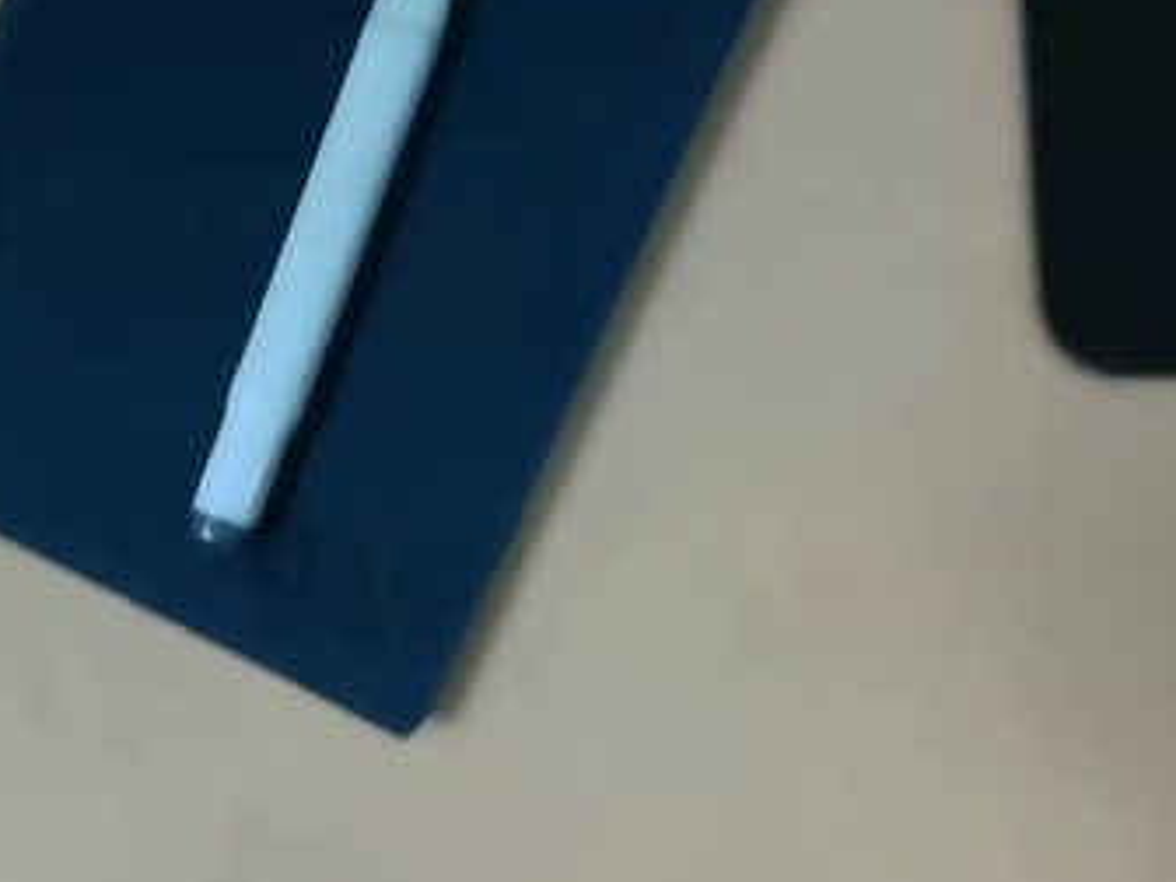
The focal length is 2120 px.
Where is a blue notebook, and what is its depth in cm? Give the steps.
Position in the image: (36, 358)
Edges: (6, 1), (619, 293)
Apparent span = sqrt((619 - 6)^2 + (293 - 1)^2) = 679 px
True span: about 15.6 cm
Distance = focal length * true span / apparent span = 2120 * 15.6 / 679 = 48.7 cm
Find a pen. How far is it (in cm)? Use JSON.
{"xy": [393, 54], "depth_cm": 46.3}
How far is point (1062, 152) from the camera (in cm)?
45.6
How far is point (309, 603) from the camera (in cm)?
46.0
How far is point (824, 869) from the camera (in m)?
0.449
